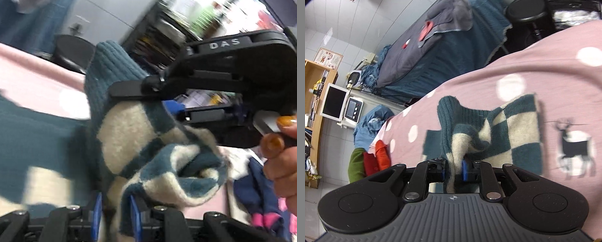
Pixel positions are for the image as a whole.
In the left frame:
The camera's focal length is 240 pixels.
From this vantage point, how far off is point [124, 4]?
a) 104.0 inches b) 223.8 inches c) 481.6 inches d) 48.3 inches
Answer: d
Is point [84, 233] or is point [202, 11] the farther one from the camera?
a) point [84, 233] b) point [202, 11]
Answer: b
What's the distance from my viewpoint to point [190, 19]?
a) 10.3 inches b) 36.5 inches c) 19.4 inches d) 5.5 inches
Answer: b
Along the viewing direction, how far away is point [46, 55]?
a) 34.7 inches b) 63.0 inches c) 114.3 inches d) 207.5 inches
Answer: a
